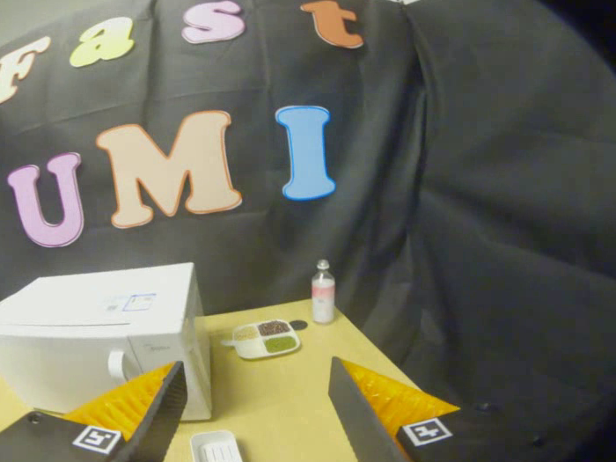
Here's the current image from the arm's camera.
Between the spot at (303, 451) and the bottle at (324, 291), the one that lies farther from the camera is the bottle at (324, 291).
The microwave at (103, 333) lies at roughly 281 mm from the camera.
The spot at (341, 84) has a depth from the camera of 759 mm.
